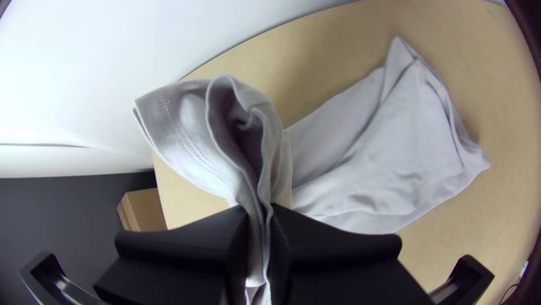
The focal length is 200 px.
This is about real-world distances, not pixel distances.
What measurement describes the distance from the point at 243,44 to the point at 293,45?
0.311ft

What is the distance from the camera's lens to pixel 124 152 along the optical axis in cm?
73.2

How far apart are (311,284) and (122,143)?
0.805 meters

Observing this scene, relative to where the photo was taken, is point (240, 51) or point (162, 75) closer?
point (240, 51)

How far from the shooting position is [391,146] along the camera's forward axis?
0.683ft

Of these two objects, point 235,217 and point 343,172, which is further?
point 343,172

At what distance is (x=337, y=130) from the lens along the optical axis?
0.241m

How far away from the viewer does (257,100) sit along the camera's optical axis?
0.123 metres

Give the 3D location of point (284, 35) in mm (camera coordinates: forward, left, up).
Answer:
(276, -44, 195)

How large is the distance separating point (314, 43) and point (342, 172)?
0.197 m

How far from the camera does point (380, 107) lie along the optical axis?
0.214 meters

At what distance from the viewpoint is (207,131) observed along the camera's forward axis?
0.344ft

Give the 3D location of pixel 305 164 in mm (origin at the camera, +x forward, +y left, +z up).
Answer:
(257, -63, -13)

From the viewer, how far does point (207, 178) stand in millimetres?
109

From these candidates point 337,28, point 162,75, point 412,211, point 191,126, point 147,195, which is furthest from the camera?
point 147,195

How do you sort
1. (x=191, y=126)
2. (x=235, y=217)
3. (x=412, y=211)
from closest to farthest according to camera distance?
1. (x=235, y=217)
2. (x=191, y=126)
3. (x=412, y=211)

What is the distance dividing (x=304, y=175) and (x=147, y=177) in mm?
1409

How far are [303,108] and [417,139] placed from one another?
16.9cm

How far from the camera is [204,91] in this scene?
11.3 cm

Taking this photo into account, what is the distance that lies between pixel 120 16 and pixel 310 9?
312 mm

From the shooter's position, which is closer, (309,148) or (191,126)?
(191,126)

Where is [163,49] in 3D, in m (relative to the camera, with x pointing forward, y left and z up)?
(0.282, 0.169, 0.187)

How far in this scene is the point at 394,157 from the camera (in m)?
0.208
